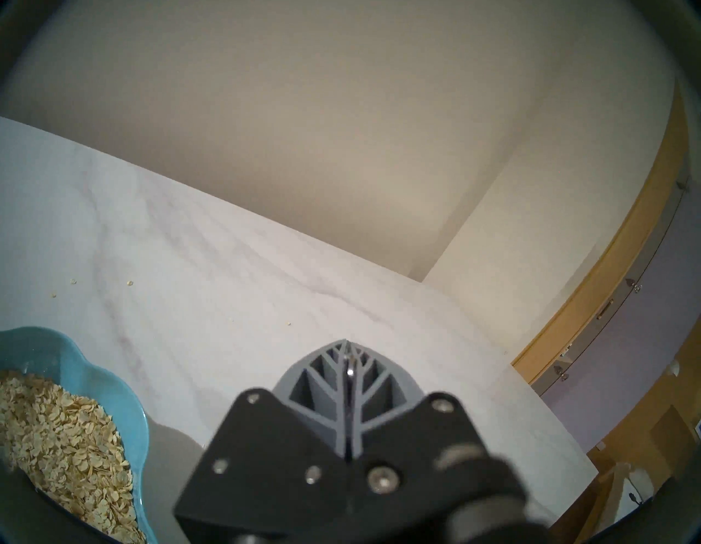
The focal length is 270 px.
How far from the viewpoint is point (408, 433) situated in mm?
62

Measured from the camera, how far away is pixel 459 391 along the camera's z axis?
0.53 meters

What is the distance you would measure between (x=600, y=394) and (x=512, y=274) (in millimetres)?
1350

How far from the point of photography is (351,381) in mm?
97

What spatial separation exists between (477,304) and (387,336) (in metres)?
0.70

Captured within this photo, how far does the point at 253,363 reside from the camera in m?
0.32

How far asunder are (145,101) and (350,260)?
2.528ft

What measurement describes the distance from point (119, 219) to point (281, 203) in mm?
573

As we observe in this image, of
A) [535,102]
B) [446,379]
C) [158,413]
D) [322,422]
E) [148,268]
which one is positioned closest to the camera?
[322,422]

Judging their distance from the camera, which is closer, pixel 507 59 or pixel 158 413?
pixel 158 413

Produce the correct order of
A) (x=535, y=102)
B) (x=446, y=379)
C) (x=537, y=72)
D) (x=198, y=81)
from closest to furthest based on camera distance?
(x=446, y=379) < (x=198, y=81) < (x=537, y=72) < (x=535, y=102)

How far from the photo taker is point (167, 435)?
195mm

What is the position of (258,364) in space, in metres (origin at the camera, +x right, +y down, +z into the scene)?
(-0.111, 0.116, 0.319)

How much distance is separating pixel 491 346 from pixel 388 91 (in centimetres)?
94.7

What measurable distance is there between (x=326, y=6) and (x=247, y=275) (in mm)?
793

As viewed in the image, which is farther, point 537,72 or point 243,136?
point 537,72

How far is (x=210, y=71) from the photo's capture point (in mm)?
643

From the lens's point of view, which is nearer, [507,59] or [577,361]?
[507,59]

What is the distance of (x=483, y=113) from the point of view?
0.98m

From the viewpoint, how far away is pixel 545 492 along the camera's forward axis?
36.0 cm

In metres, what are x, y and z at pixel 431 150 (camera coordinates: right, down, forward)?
(0.324, -0.467, 1.003)

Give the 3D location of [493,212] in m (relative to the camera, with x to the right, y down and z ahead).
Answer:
(0.650, -0.262, 1.145)

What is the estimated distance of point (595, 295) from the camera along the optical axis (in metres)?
0.93
